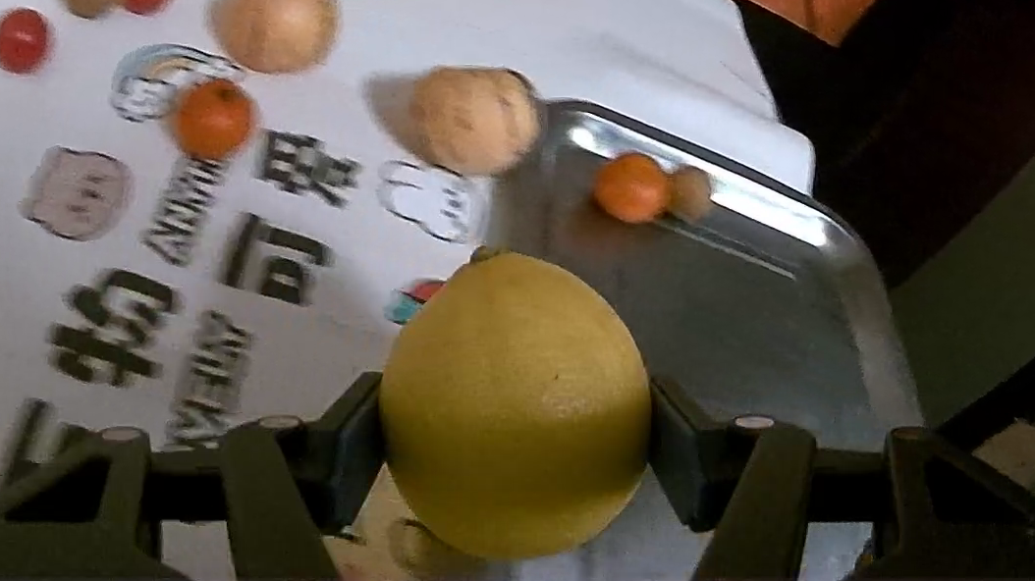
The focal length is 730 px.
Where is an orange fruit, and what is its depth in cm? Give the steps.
Position in the image: (632, 186)
Opposite edges: (606, 163), (658, 215)
Span in the image = √((658 - 606)² + (215 - 163)²) = 74 px
Actual span ≈ 3.2 cm
Depth = focal length · actual span / span in the image = 730 · 3.2 / 74 = 31.6 cm
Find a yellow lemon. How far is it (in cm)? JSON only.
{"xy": [512, 395], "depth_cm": 11.7}
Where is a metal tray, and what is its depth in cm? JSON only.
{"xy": [763, 306], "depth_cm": 32.5}
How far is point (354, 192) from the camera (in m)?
0.265
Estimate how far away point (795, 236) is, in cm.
37.3
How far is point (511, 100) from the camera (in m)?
0.271
